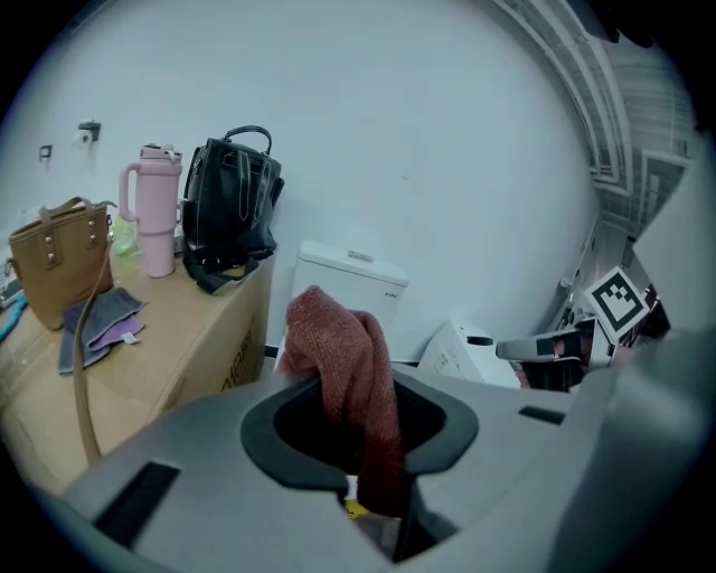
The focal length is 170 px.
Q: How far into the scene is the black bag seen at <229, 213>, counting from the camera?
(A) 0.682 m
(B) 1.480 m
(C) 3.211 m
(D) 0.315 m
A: (D) 0.315 m
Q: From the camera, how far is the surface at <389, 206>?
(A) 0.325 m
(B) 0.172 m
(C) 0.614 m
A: (C) 0.614 m
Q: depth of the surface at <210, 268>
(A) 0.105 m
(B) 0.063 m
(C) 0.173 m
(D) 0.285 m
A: (D) 0.285 m
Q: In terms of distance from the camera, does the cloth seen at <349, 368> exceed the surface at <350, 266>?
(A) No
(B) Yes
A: (A) No
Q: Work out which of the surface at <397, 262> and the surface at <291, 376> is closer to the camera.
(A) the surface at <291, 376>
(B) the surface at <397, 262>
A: (A) the surface at <291, 376>
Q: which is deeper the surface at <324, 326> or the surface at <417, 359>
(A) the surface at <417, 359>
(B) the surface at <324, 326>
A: (A) the surface at <417, 359>
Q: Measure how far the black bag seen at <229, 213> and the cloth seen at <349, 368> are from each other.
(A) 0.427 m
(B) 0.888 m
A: (A) 0.427 m
